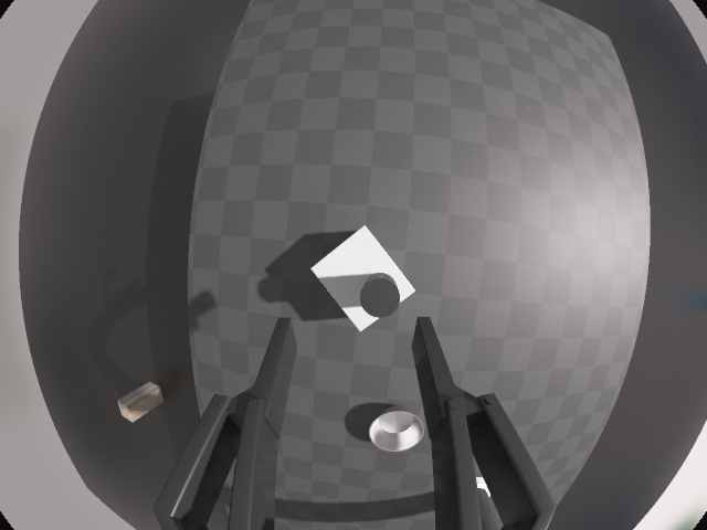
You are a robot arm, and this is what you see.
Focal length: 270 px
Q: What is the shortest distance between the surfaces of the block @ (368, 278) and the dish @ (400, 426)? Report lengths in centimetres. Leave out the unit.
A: 13.3
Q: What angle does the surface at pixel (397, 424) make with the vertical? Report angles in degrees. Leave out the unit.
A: 90
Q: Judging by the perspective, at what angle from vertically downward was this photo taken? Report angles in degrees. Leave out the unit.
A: 7
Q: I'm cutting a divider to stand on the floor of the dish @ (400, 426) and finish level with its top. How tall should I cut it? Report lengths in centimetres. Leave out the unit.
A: 3.0
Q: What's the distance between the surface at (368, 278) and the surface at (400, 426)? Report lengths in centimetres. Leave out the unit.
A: 25.5
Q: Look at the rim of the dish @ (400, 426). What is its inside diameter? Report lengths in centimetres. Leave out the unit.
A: 7.4
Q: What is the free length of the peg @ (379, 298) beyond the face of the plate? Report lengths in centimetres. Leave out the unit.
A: 5.2
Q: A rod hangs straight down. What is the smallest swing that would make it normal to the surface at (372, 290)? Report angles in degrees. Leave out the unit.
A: 0
